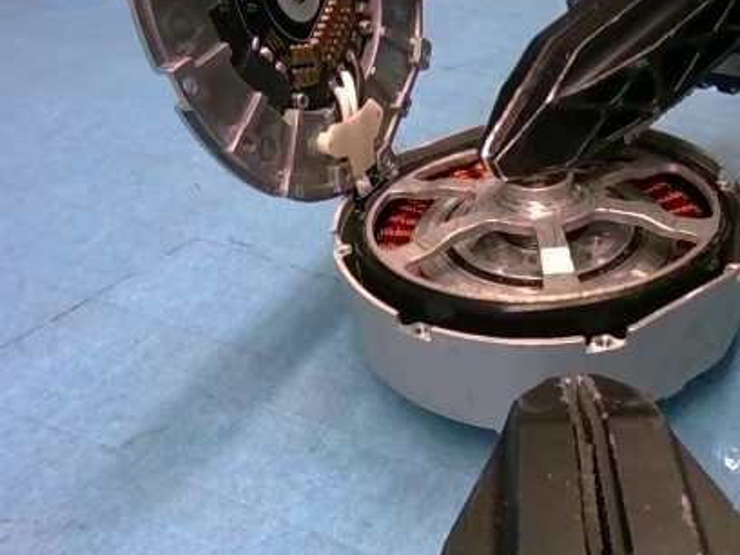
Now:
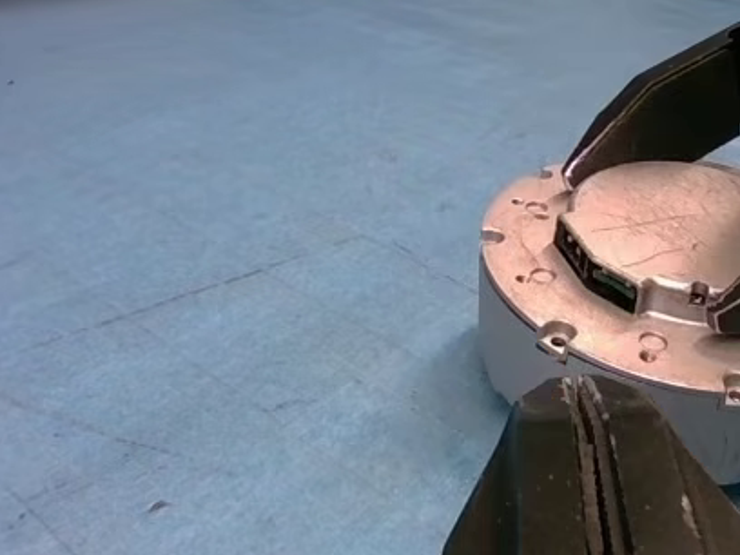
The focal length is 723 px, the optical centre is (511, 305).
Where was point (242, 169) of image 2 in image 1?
[53, 192]
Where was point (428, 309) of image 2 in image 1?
[275, 303]
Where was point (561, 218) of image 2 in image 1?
moved
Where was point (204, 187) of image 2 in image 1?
[13, 220]
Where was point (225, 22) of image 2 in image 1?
[13, 28]
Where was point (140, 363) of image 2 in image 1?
out of view
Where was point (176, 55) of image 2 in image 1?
out of view
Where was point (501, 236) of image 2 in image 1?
moved
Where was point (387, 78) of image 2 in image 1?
hidden
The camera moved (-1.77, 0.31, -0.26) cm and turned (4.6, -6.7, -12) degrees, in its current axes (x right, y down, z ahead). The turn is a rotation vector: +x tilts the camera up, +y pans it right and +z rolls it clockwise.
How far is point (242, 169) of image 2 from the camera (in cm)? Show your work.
Match in image 1: (53, 192)
Lens distortion: too large to triangulate
Estimated depth ≈ 25.8 cm
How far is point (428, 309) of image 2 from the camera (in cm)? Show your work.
Match in image 1: (275, 303)
Lens distortion: small
With the camera's turn undone = (275, 303) rotated by (-4.6, 6.7, 12) degrees = (364, 321)
Shift in x = 364 - 428 = -64 px
Pixels from centre = 364 - 511 = -147 px
Depth = (focal length × move right - pixels from centre × move ahead) / shift = (723 × (-1.77) - (-147) × (-0.26)) / (-64) = (-1279.71 - 38.22) / (-64) = -1317.93 / (-64) = 20.6 cm
